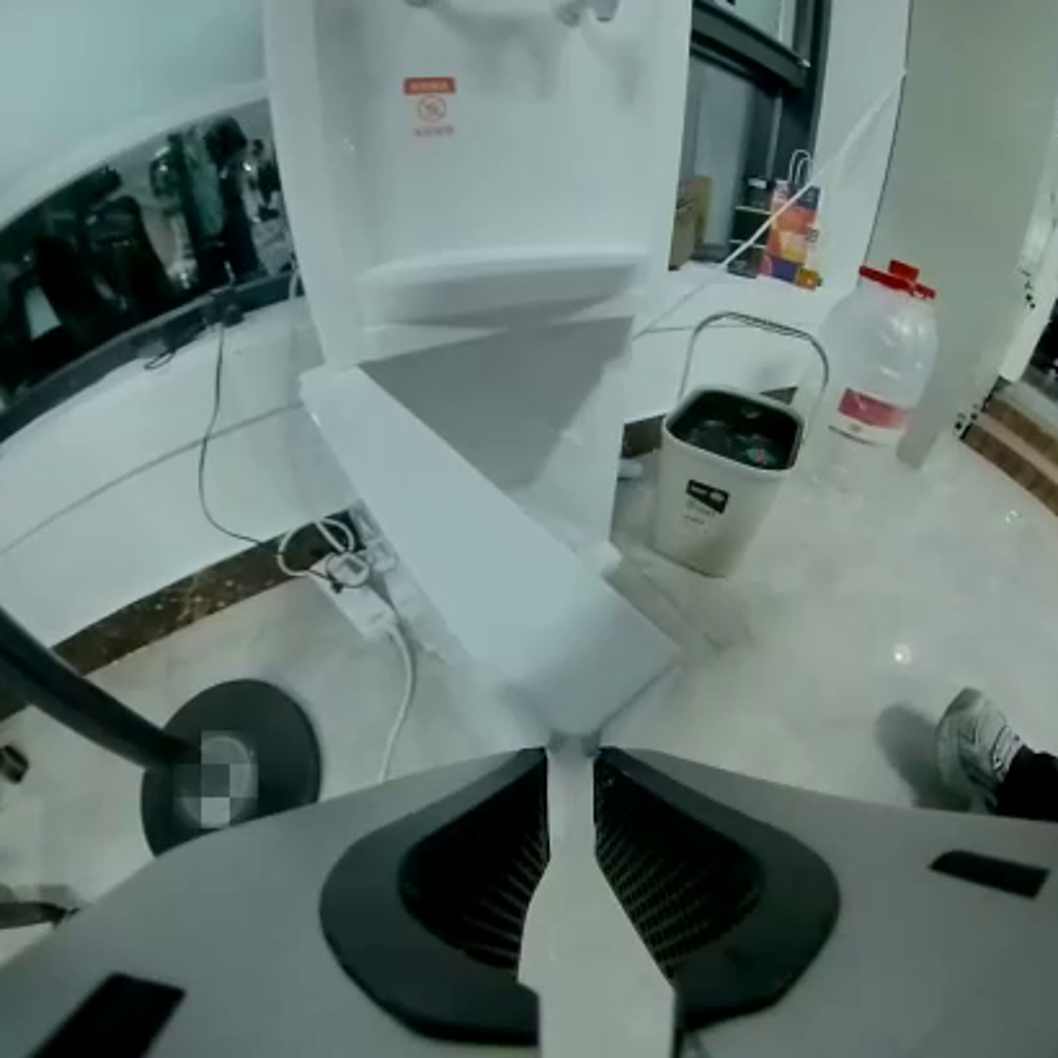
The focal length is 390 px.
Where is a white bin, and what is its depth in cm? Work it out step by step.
Location: (716, 499)
Opposite edges: (662, 454), (771, 501)
Size in pixels = √((771 - 662)² + (501 - 454)²) = 119 px
Physical size ≈ 16.4 cm
Distance = focal length · physical size / size in pixels = 390 · 16.4 / 119 = 53.7 cm
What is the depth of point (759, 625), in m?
0.562
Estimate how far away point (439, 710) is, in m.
0.462
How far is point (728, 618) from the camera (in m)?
0.572
